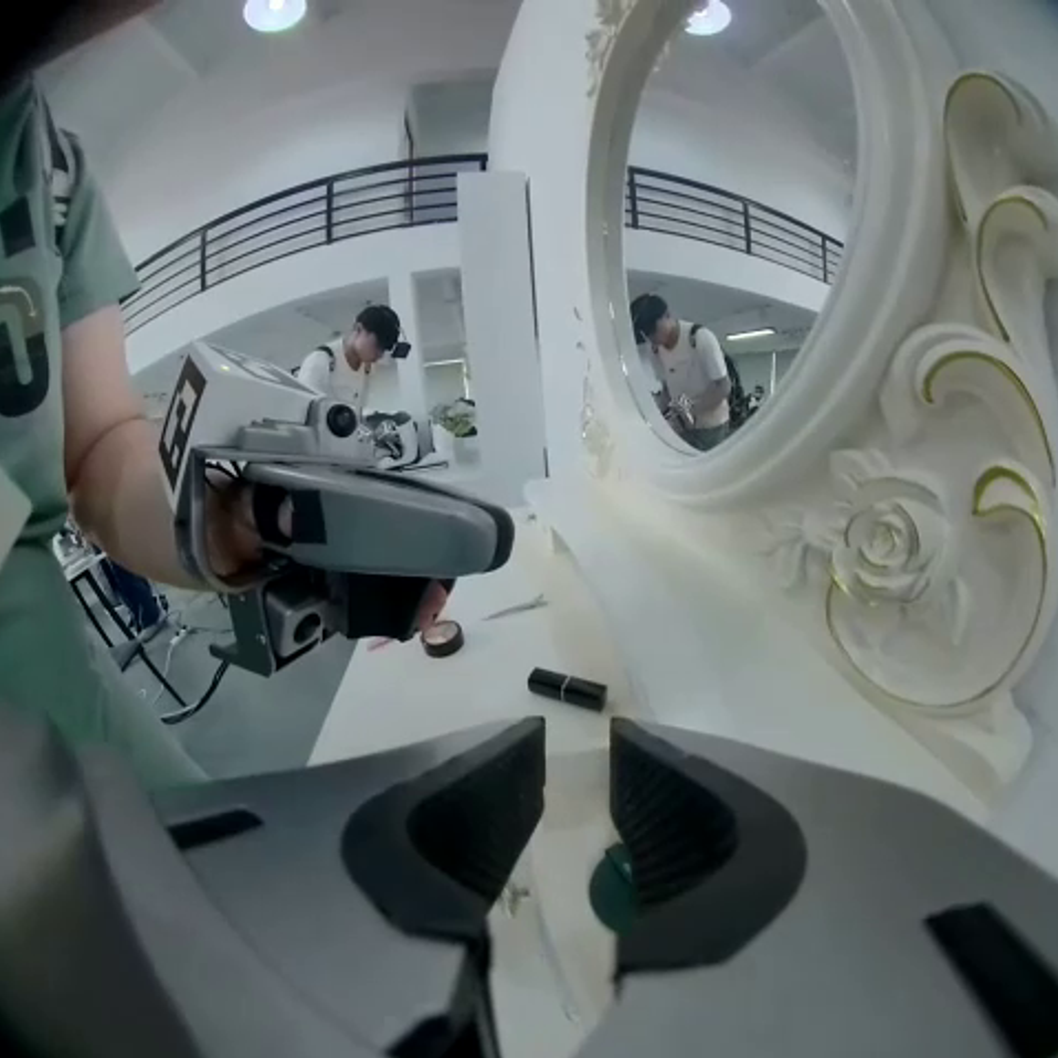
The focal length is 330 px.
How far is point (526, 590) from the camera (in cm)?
47.1
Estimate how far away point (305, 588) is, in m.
0.137
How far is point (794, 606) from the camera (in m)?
0.215
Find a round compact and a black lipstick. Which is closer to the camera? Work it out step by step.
Round compact: at (445, 639), depth ≈ 35.9 cm
Black lipstick: at (566, 690), depth ≈ 28.9 cm
Compare the depths: 28.9 < 35.9
Answer: black lipstick
